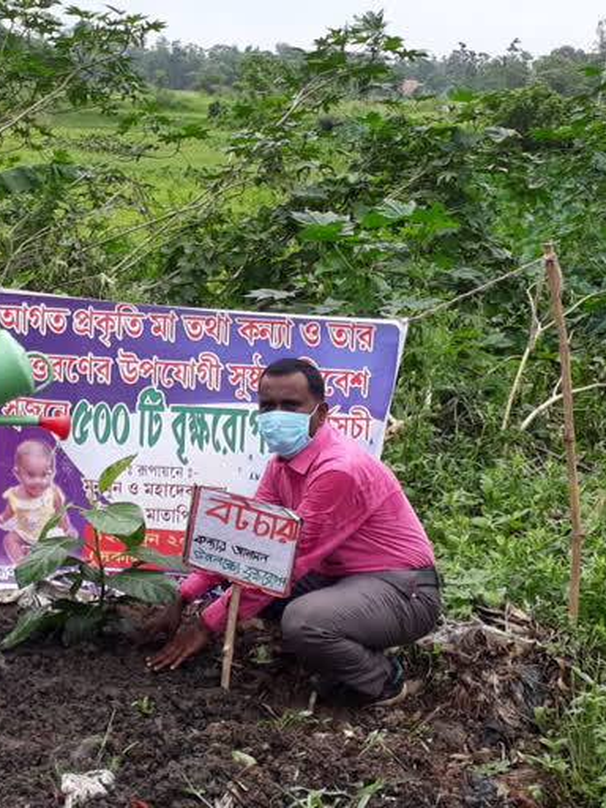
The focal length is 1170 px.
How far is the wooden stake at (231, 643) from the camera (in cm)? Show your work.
Edges: (236, 584), (223, 690)
Actual span ≈ 29.6 cm
Span in the image = sqrt((236 - 223)^2 + (690 - 584)^2) = 107 px
Depth = focal length * actual span / span in the image = 1170 * 29.6 / 107 = 323.7 cm
